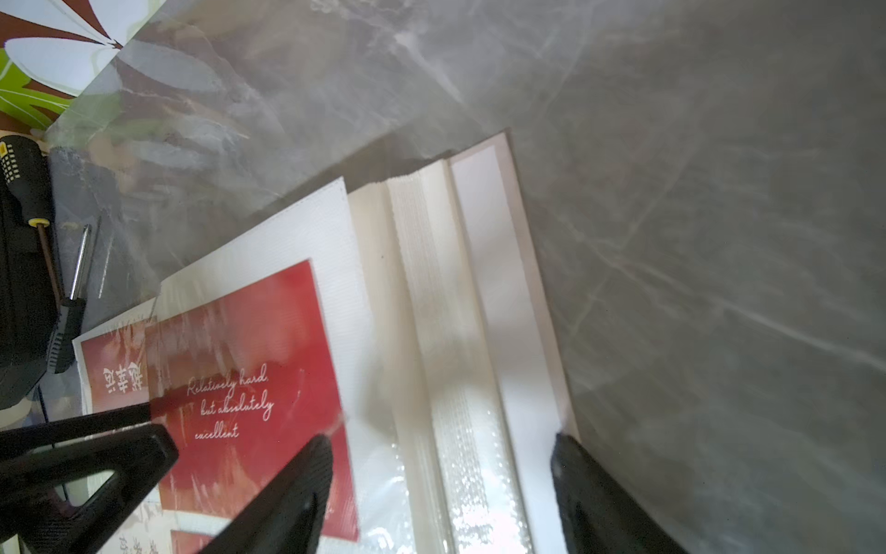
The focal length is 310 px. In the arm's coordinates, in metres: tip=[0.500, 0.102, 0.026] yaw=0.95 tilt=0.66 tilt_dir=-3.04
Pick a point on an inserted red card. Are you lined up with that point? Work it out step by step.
Inserted red card: at (241, 374)
Going straight down, the gripper lands at: (461, 433)
Gap right in the image ≈ -0.102 m
Gap up in the image ≈ 0.009 m
Image right, in the arm's axes = (cos(yaw), sin(yaw)) = (cos(0.95), sin(0.95)) = (0.582, 0.813)
Image up, in the arm's axes = (-sin(yaw), cos(yaw)) = (-0.813, 0.582)
Move = gap right * image right + gap up * image up = -0.102 * (0.582, 0.813) + 0.009 * (-0.813, 0.582) = (-0.067, -0.078) m
Goal = tip + move = (0.500, 0.102) + (-0.067, -0.078) = (0.433, 0.024) m
Distance to move = sqrt((-0.067)^2 + (-0.078)^2) = 0.103 m
Lined up (within 0.02 m)? 0.103 >= 0.02, so no
